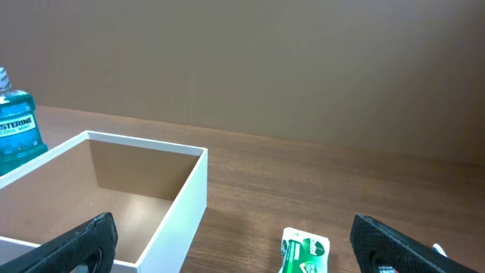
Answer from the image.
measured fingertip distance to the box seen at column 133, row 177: 0.329 meters
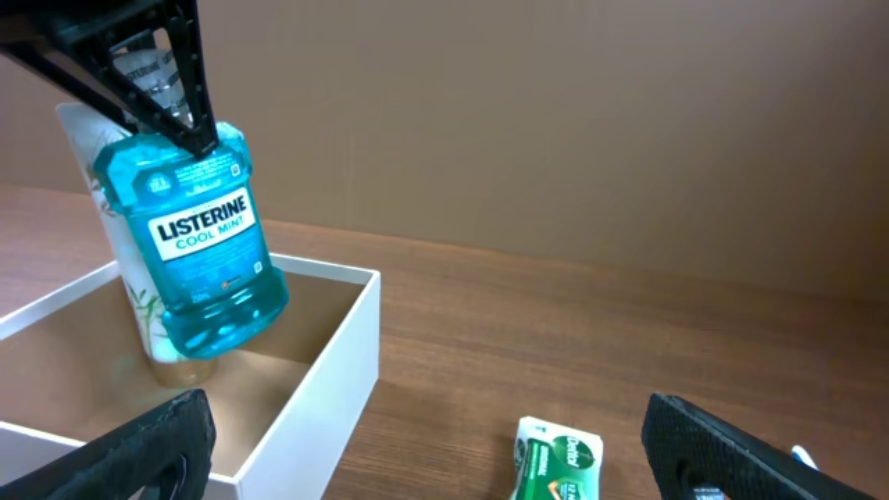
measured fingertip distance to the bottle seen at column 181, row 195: 0.201 meters
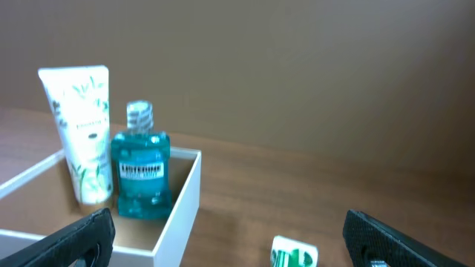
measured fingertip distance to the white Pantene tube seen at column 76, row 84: 0.286 meters
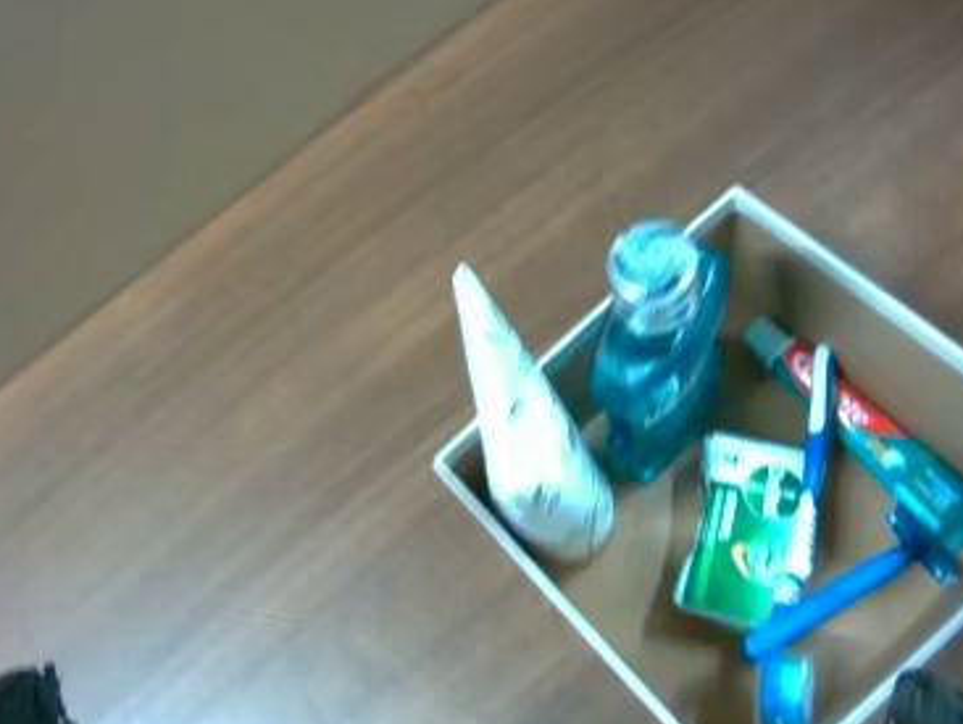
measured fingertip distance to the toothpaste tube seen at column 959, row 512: 0.383 meters
